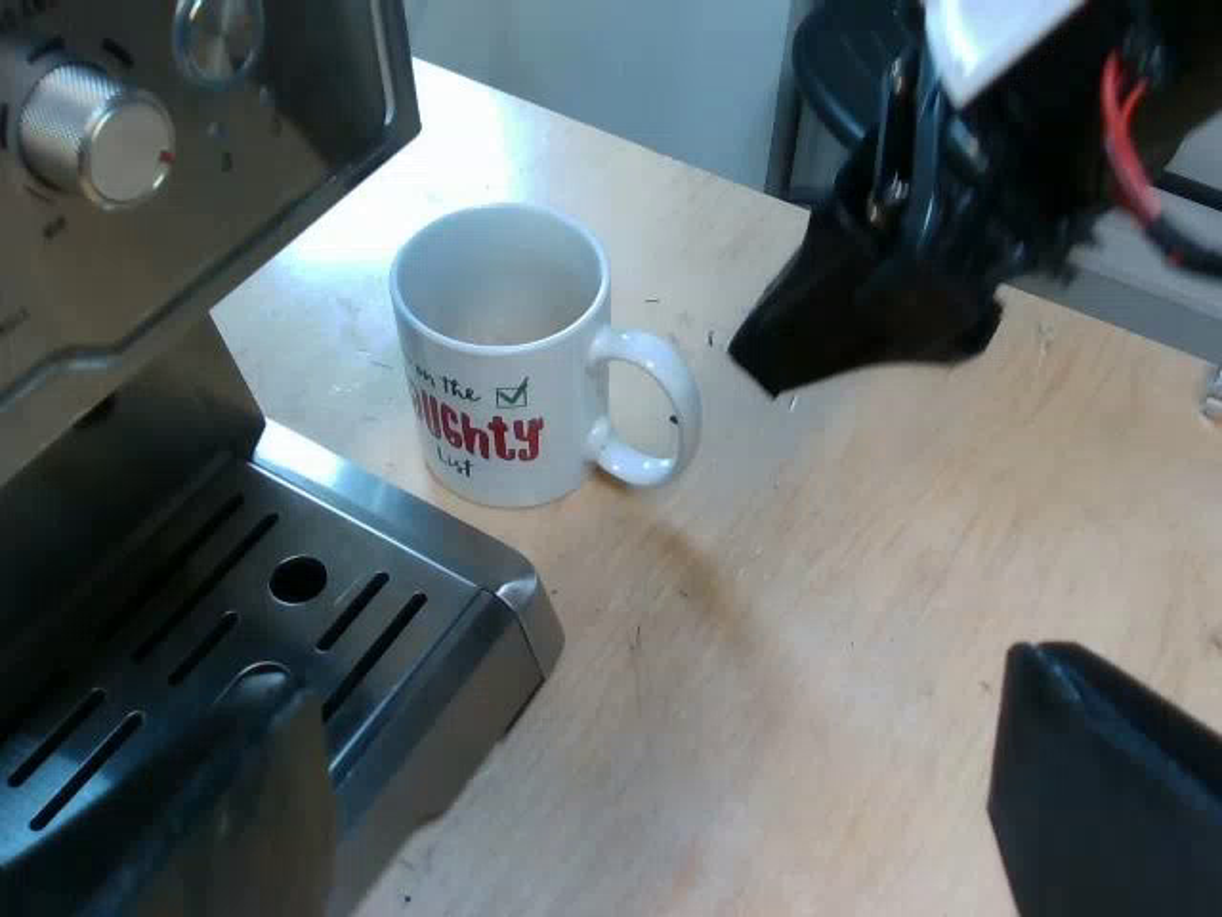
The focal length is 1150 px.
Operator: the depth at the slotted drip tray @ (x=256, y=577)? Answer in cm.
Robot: About 38.4 cm from the camera.
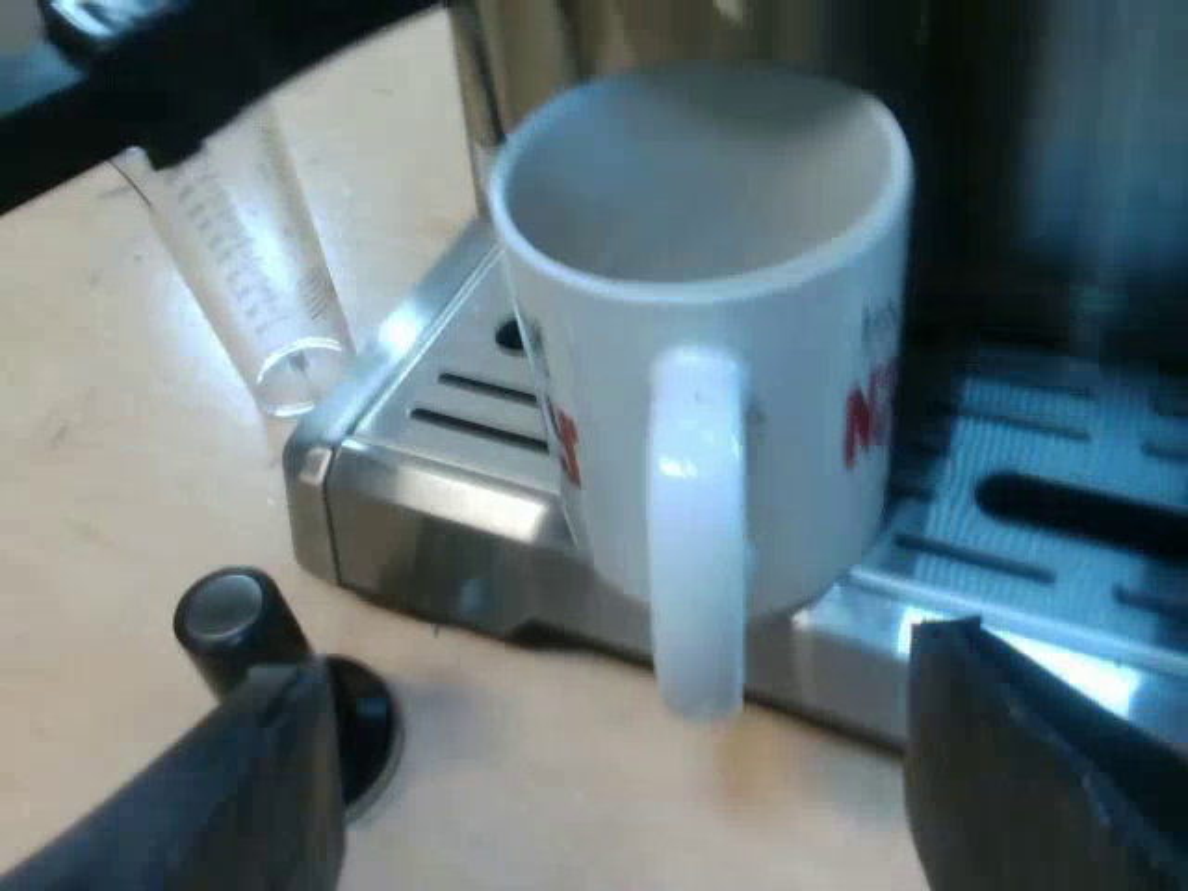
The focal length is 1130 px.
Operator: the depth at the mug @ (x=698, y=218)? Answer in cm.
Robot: About 25.2 cm from the camera.
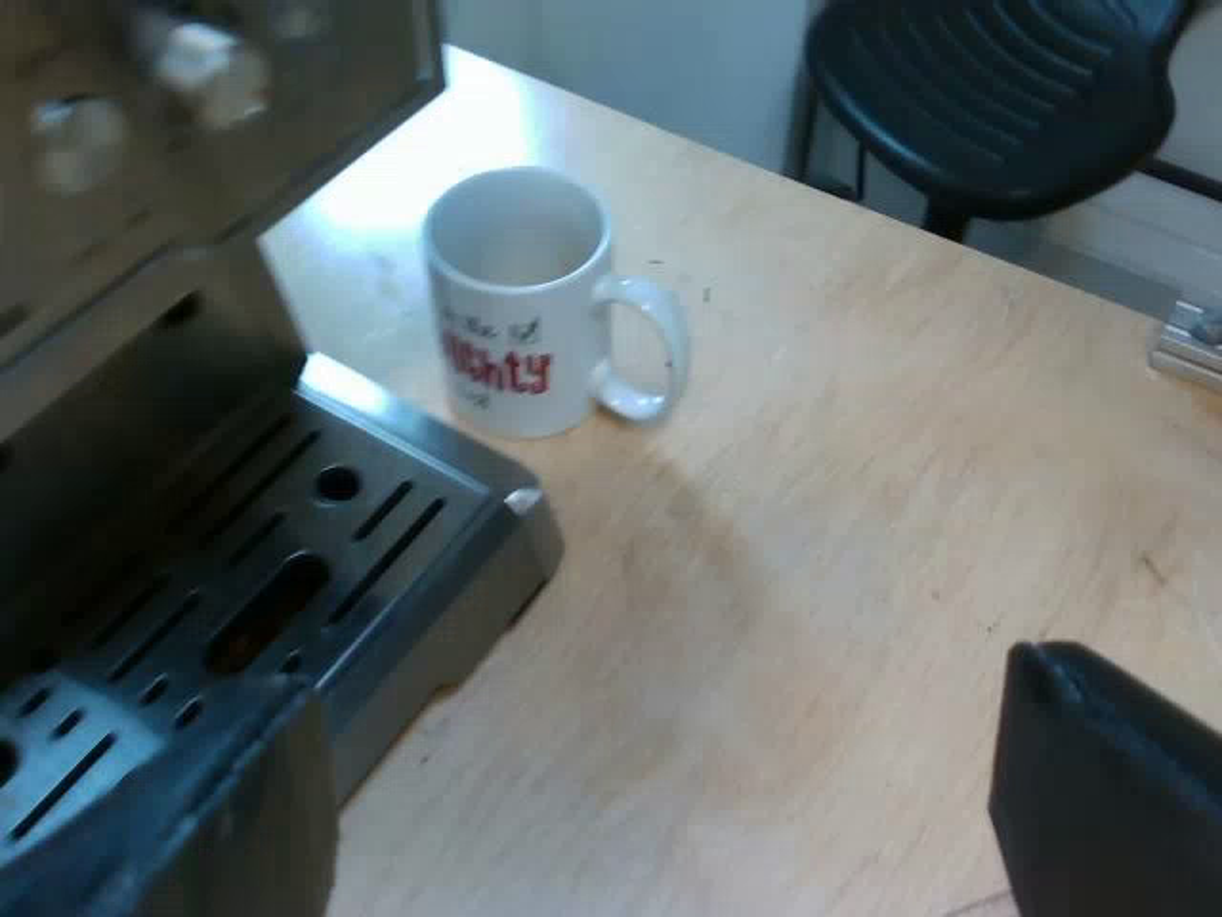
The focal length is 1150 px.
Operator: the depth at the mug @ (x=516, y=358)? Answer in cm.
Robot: About 49.0 cm from the camera.
